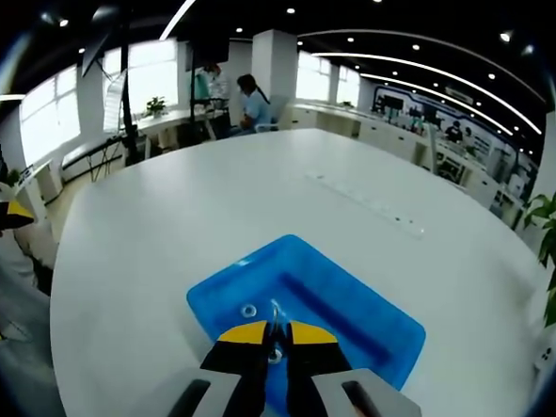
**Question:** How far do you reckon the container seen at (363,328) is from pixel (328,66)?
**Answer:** Roughly 6.31 meters in a straight line.

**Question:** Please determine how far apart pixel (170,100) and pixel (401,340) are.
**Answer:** Around 4.76 meters, point to point.

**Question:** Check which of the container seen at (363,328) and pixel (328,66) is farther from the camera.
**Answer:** Pixel (328,66).

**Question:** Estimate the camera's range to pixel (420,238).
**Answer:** It's about 0.29 meters away.

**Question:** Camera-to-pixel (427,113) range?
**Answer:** 3.45 meters from the camera.

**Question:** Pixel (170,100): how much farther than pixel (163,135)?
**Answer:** Depth difference is 0.86 meters.

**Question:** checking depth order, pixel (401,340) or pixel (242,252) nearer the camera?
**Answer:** Pixel (401,340) sits closer.

